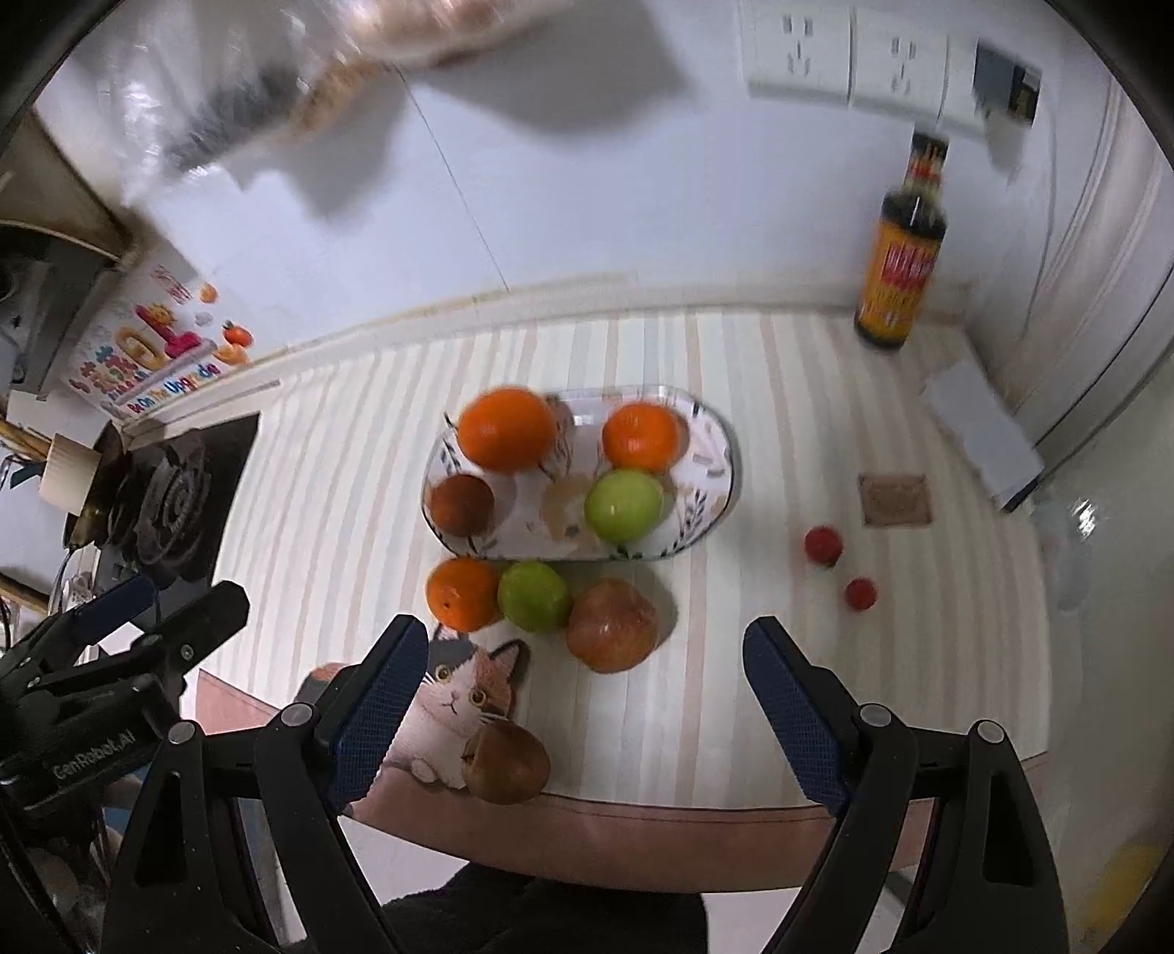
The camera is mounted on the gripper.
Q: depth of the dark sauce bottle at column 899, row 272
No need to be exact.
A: Relative to the camera, the dark sauce bottle at column 899, row 272 sits at a depth of 11 in.
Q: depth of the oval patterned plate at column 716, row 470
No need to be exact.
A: Relative to the camera, the oval patterned plate at column 716, row 470 sits at a depth of 14 in.
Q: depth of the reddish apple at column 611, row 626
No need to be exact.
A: Relative to the camera, the reddish apple at column 611, row 626 sits at a depth of 11 in.
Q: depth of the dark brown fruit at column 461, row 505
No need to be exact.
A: Relative to the camera, the dark brown fruit at column 461, row 505 sits at a depth of 14 in.
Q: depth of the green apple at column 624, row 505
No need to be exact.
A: Relative to the camera, the green apple at column 624, row 505 sits at a depth of 13 in.
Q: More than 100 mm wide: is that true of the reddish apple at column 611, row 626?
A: No.
